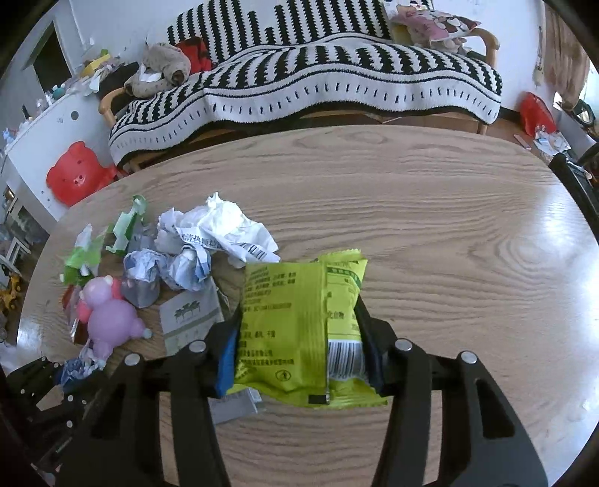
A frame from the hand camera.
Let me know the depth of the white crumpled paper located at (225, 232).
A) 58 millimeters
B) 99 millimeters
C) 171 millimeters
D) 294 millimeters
C)
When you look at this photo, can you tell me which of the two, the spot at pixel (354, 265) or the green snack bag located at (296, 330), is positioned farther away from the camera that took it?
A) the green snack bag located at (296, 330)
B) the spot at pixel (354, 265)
B)
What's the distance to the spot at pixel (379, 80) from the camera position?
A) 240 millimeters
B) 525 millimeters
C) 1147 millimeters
B)
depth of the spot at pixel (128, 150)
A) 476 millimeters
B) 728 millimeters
B)
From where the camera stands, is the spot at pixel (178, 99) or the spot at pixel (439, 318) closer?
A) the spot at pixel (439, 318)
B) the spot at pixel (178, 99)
A)
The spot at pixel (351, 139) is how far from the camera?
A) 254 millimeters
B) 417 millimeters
A)
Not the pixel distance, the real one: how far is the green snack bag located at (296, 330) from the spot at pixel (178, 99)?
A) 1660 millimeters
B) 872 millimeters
B)
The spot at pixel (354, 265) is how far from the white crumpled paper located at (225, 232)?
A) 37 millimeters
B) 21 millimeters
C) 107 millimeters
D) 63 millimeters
C)
